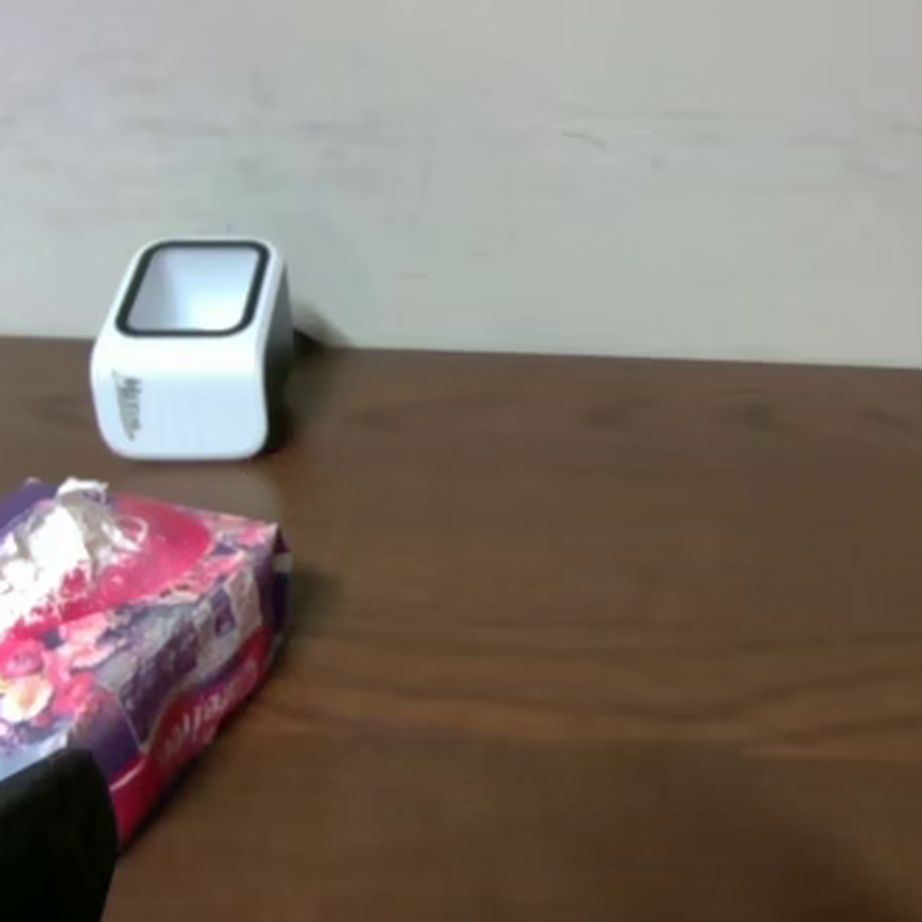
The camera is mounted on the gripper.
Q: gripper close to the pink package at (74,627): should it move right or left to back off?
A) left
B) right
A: B) right
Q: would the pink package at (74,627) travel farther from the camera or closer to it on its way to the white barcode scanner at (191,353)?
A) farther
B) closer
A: A) farther
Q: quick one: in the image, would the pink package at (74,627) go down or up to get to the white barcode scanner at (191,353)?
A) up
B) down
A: A) up
